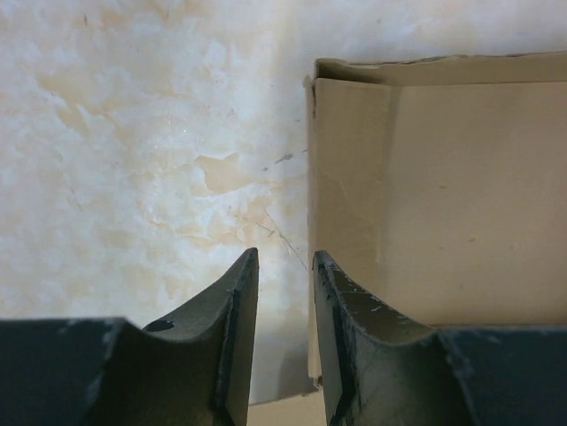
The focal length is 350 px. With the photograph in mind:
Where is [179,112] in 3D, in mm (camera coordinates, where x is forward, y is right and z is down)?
(244, -72, -70)

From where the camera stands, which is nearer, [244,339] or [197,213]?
[244,339]

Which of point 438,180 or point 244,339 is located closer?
point 244,339

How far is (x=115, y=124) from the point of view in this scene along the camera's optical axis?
24.8 cm

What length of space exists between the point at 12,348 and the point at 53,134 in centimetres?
27.1

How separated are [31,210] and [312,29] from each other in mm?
246

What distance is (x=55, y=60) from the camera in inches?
9.48

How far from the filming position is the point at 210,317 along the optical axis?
8.0 cm

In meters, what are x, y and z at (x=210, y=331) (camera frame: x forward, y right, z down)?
(0.069, -0.014, 0.023)

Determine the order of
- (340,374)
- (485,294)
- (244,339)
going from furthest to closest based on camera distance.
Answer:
(485,294) → (244,339) → (340,374)

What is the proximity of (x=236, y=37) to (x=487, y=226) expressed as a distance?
21.9 cm

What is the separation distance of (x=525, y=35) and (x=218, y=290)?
248 mm

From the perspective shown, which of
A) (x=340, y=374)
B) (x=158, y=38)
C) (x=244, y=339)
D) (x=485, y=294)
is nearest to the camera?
(x=340, y=374)

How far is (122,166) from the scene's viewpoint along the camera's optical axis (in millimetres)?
256

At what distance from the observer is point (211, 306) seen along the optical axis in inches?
3.46

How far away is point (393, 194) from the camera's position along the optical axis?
247mm

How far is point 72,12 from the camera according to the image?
9.16 inches

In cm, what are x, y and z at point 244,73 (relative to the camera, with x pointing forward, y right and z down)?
(23.5, -2.6, -9.3)

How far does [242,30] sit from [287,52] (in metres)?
0.032

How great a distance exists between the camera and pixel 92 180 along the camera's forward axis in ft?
0.852

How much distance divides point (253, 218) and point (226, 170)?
39 millimetres

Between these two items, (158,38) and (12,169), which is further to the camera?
(12,169)

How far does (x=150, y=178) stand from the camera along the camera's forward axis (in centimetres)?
25.6
